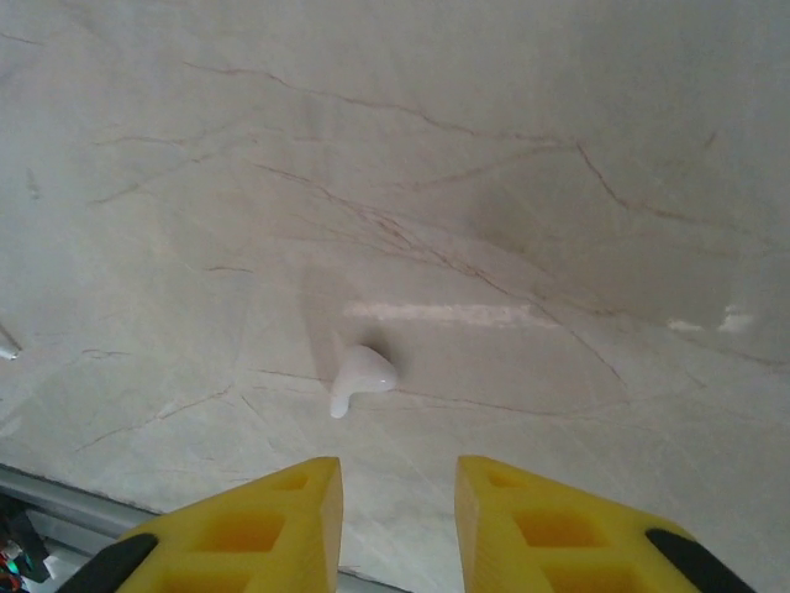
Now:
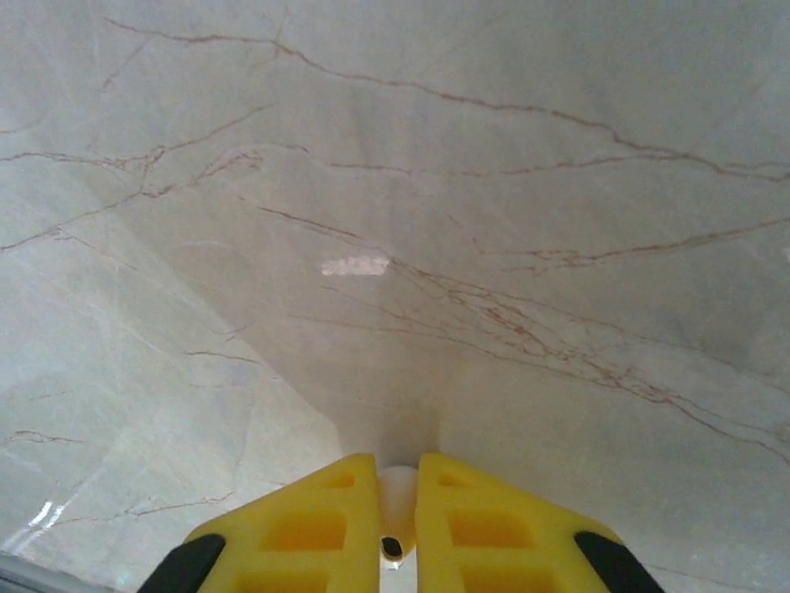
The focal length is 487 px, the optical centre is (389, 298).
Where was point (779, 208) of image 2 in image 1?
[503, 153]
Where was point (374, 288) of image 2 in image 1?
[318, 213]
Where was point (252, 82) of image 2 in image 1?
[255, 94]
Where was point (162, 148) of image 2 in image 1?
[205, 132]
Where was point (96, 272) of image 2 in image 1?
[158, 214]
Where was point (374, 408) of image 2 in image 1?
[321, 299]
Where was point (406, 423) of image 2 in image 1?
[340, 308]
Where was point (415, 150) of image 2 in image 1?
[335, 128]
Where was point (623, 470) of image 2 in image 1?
[464, 328]
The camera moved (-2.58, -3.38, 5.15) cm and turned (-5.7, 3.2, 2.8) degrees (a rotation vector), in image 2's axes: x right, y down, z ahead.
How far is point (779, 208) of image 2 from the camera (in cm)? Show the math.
Same point in image 1: (503, 153)
Lens distortion: small
Corrected for the turn = (503, 153) rotated by (5.7, -3.2, -2.8) degrees = (470, 96)
Disparity in x = 470 - 779 = -309 px
Pixels from centre = 470 - 389 = 81 px
Depth = (focal length * move right - pixels from centre * move ahead) / disparity = (487 * (-2.58) - 81 * 5.15) / (-309) = (-1256.46 - 417.15) / (-309) = -1673.61 / (-309) = 5.4 cm
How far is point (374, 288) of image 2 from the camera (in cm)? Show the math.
Same point in image 1: (318, 213)
Lens distortion: small
Corrected for the turn = (318, 213) rotated by (5.7, -3.2, -2.8) degrees = (283, 165)
Disparity in y = 165 - 288 = -123 px
Pixels from centre = 165 - 298 = -133 px
Depth = (focal length * move down - pixels from centre * move ahead) / disparity = (487 * (-3.38) - (-133) * 5.15) / (-123) = (-1646.06 - (-684.95)) / (-123) = -961.11 / (-123) = 7.8 cm
